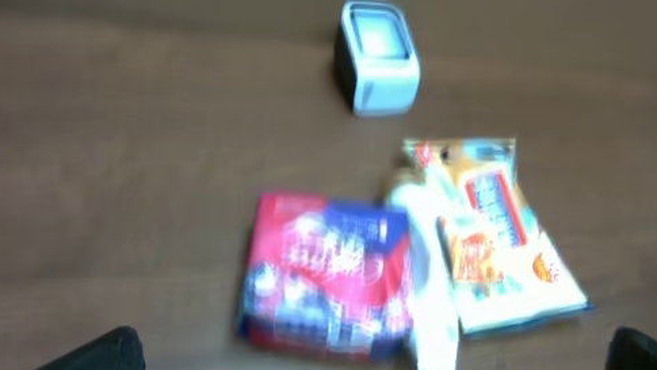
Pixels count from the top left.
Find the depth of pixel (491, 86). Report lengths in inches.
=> 26.7
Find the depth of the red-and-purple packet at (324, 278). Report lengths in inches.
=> 12.8
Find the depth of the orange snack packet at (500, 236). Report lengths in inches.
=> 16.7
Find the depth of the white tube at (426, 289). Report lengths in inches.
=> 13.6
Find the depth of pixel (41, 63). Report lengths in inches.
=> 20.0
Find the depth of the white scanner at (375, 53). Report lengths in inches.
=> 21.1
